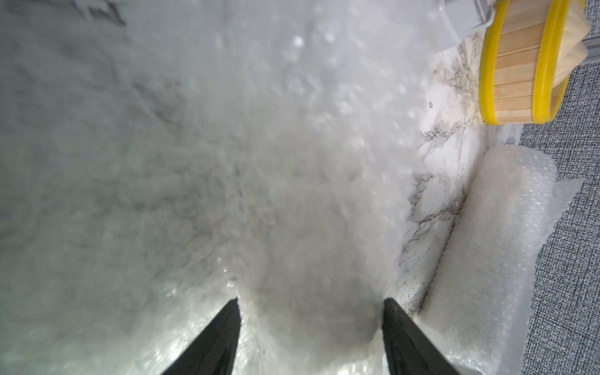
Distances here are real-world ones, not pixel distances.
Find the distance between point (x=162, y=280) and point (x=173, y=285). 0.5 cm
If you measured from the camera, would point (x=494, y=108) or point (x=71, y=211) be closer? Point (x=71, y=211)
how far is it point (x=243, y=38) to point (x=174, y=14) 2.6 cm
Estimate the camera's range to point (x=243, y=38). 9.1 cm
